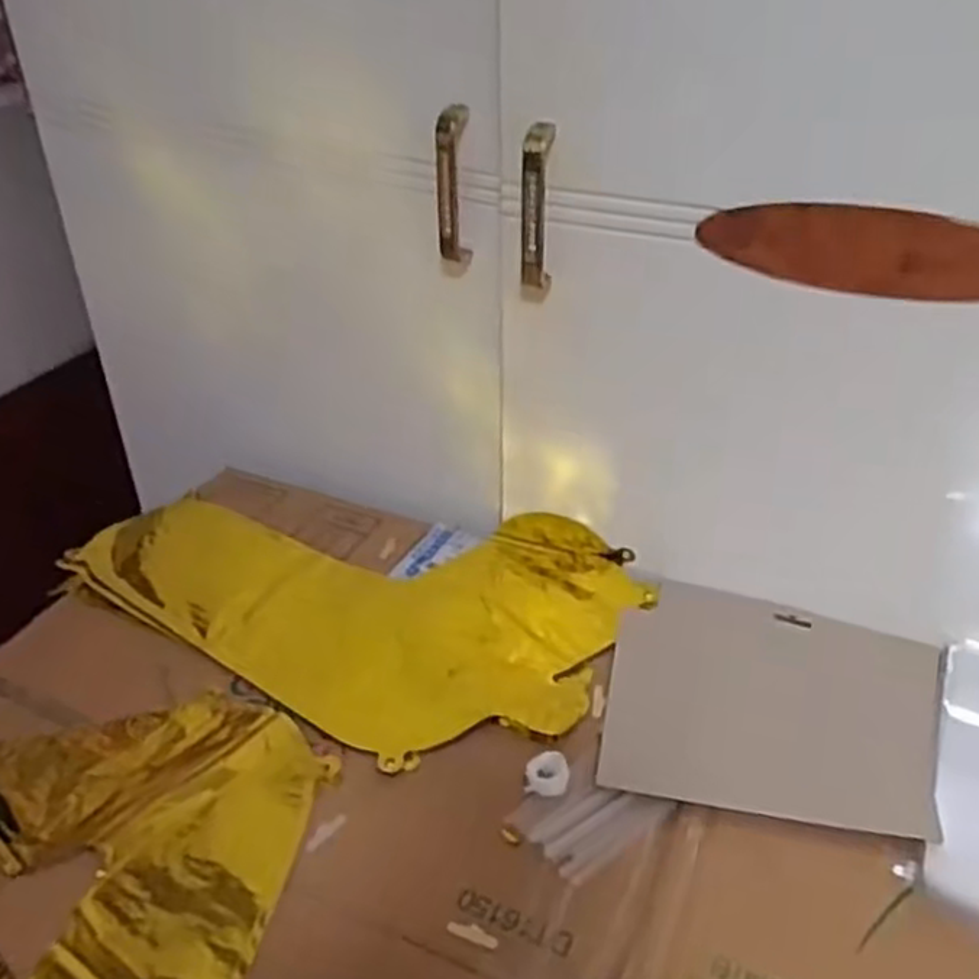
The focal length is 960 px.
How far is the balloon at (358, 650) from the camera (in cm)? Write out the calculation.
Endpoints: (62, 568), (656, 598)
True size ≈ 45.0 cm
Size in pixels = √((656 - 62)² + (598 - 568)²) = 595 px
Distance = focal length · true size / size in pixels = 960 · 45.0 / 595 = 72.6 cm
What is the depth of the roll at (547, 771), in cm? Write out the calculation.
Endpoints: (547, 750), (547, 797)
True size ≈ 2.8 cm
Size in pixels = 797 - 750 = 47 px
Distance = focal length · true size / size in pixels = 960 · 2.8 / 47 = 57.2 cm
